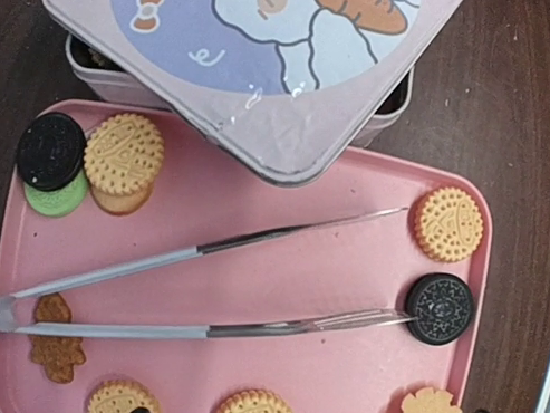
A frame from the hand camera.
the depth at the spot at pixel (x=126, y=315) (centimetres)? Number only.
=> 20.2
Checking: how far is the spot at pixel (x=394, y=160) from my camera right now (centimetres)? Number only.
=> 21.5
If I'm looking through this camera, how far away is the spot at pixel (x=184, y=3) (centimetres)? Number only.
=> 16.2
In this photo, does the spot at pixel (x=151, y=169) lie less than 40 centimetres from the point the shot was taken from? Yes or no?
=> Yes.
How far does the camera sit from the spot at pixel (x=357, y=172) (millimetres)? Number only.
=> 223
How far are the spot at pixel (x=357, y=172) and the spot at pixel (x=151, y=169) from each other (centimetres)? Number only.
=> 12.0
